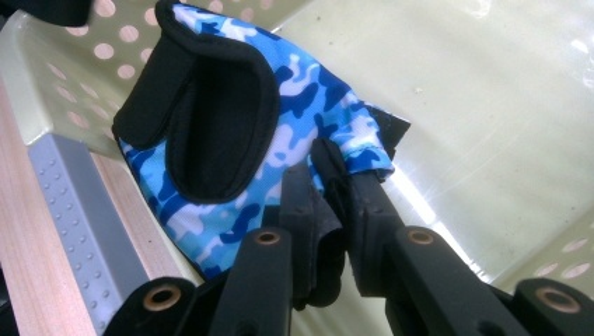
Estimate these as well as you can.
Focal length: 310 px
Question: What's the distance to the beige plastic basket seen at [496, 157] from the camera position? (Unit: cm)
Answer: 15.3 cm

